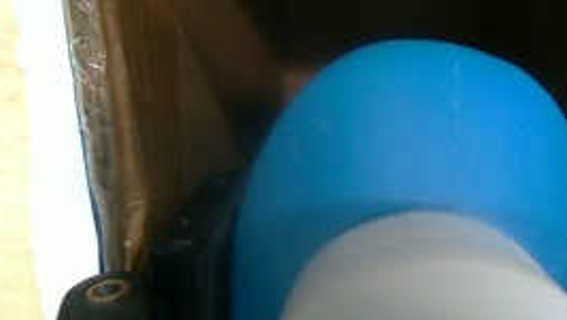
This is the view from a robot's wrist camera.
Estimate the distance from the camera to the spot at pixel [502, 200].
Approx. 6.8 centimeters.
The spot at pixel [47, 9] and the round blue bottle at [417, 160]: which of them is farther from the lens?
The spot at pixel [47, 9].
